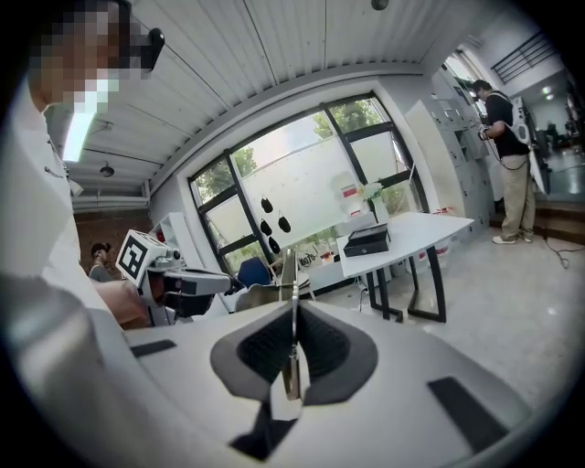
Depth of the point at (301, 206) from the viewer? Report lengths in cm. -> It's roughly 202.7 cm from the lens.
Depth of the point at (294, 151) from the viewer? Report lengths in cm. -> It's roughly 194.0 cm from the lens.
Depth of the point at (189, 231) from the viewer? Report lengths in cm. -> It's roughly 194.1 cm from the lens.
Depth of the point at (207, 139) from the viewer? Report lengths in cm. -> It's roughly 168.5 cm from the lens.
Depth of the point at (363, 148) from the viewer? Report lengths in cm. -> It's roughly 183.1 cm from the lens.
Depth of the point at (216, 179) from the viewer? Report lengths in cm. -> It's roughly 216.6 cm from the lens.
